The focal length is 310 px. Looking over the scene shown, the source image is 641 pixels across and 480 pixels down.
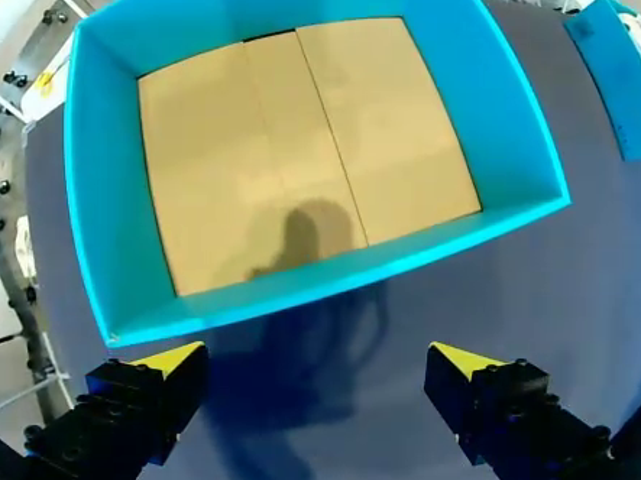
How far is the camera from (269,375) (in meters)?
0.31

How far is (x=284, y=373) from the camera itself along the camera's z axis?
314 mm

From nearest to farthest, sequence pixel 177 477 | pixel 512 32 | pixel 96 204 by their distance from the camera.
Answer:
1. pixel 96 204
2. pixel 177 477
3. pixel 512 32

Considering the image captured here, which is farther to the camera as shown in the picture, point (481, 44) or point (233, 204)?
point (233, 204)

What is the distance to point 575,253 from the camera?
33.8 centimetres

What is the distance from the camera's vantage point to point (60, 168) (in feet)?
0.98

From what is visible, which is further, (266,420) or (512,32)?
(512,32)

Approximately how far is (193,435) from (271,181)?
33.1 cm

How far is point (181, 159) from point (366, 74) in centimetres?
23.2

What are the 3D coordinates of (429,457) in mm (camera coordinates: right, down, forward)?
(149, 300, 322)

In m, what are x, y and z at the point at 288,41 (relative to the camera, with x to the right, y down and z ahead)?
(-0.038, -0.239, 0.312)

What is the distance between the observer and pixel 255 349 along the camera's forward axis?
0.31 m

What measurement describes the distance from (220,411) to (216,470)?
0.359 ft

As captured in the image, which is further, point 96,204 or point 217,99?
point 217,99

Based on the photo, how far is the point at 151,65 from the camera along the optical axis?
28.7cm

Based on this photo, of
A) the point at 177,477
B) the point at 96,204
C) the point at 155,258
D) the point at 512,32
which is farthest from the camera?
the point at 512,32

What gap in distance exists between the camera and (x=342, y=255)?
1.002 ft

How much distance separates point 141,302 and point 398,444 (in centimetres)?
34.1

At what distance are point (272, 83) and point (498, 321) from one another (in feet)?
1.30

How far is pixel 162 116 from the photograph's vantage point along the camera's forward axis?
30.2 centimetres

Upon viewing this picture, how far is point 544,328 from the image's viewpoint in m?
0.33

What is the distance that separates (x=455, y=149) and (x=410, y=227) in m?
0.11

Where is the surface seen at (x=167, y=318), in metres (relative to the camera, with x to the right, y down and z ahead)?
(-0.109, 0.057, 0.195)
